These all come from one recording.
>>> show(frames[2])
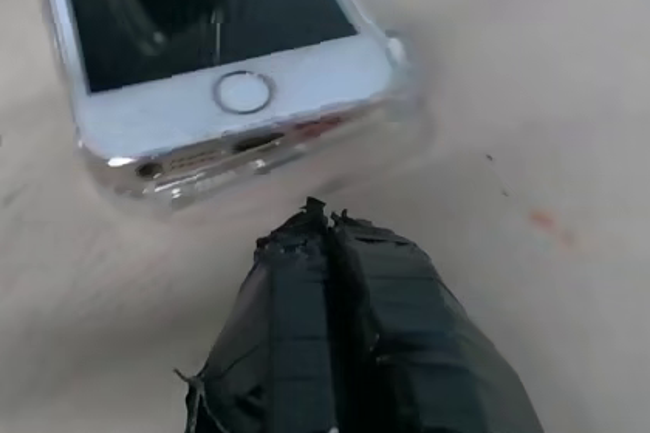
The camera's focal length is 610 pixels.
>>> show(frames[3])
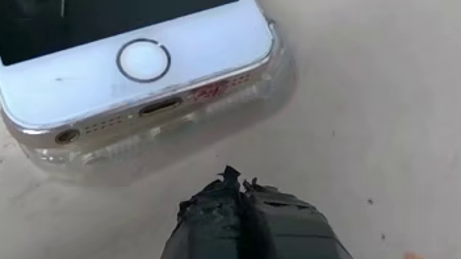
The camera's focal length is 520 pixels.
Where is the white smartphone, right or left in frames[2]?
left
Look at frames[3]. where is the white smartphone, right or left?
left
